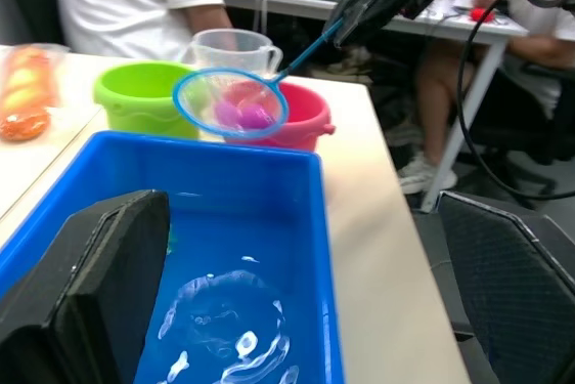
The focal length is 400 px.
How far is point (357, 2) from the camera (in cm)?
30.0
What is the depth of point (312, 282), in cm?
24.6
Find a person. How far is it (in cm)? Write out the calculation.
Pixel: (143, 7)
Edges: (60, 18), (229, 18)
Size in pixels = 229 − 60 = 169 px
Real size ≈ 37.8 cm
Distance from the camera = focal length × real size ÷ size in pixels = 400 × 37.8 ÷ 169 = 89.5 cm
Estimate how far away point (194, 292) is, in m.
0.303
